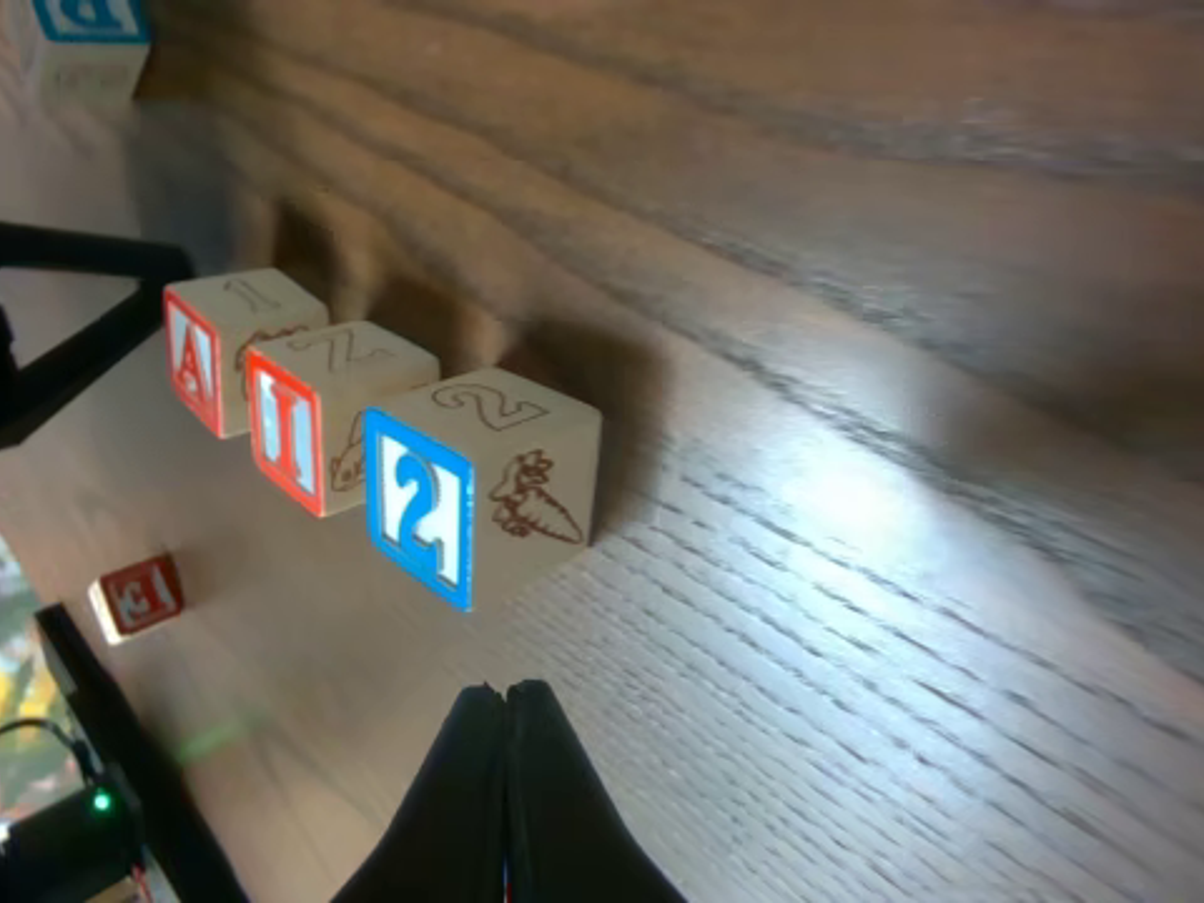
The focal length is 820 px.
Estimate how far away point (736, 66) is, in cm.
10.6
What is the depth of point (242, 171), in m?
0.214
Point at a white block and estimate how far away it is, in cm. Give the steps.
Position in the image: (81, 38)
Opposite edges: (18, 51), (149, 51)
Apparent size = 149 - 18 = 131 px
Real size ≈ 3.5 cm
Distance = focal length × real size / apparent size = 820 × 3.5 / 131 = 21.9 cm
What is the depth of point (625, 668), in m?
0.156
